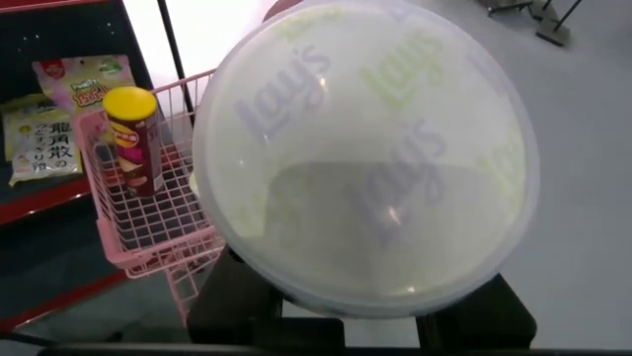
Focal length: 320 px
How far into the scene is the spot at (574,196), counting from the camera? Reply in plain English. Roughly 150.9 centimetres from the viewpoint.
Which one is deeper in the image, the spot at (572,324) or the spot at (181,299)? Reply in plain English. The spot at (572,324) lies farther out.
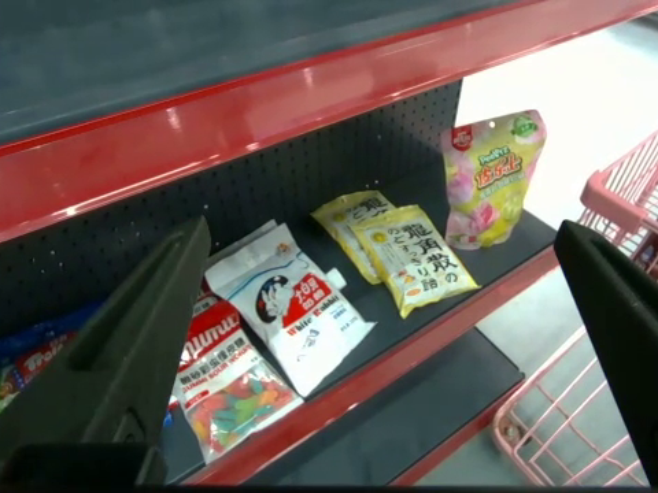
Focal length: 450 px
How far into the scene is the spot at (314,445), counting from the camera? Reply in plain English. Roughly 82.5 centimetres from the viewpoint.
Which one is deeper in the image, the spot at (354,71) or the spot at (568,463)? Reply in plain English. The spot at (568,463) lies farther out.
